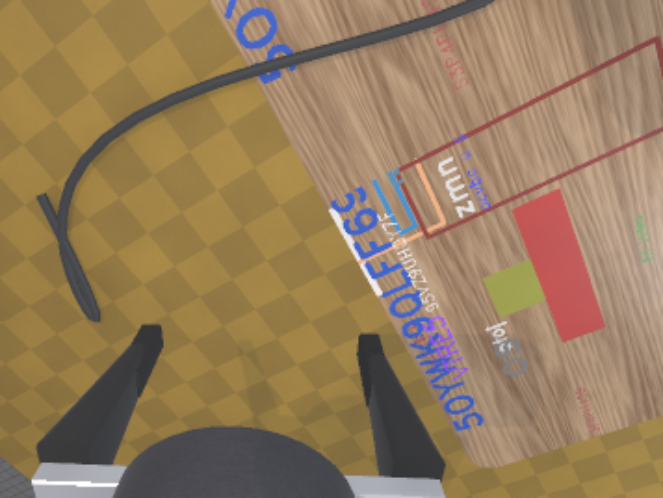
From where the picture was taken, the point at x=205, y=114 is about 226 millimeters away.
The range from the camera to the point at x=244, y=236 is 254 millimeters.
The distance from the camera to the point at x=28, y=97 is 219 millimeters.
